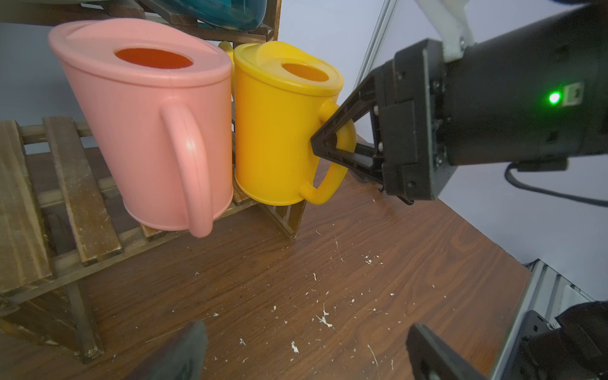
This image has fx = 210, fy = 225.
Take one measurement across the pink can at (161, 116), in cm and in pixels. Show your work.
True size ≈ 8.9 cm
Edges: (99, 146), (230, 84)
Apparent size = √((230 − 99)² + (146 − 84)²) = 145 px
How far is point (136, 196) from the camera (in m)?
0.15
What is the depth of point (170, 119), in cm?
11.6
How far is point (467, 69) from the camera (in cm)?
11.0
